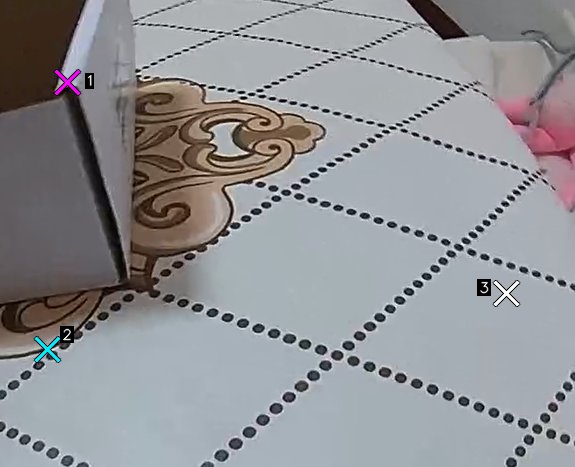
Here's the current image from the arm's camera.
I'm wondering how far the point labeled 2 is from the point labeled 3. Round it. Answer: 6 inches
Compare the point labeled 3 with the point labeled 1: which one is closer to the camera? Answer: the point labeled 1
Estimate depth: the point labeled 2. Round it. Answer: 6 inches
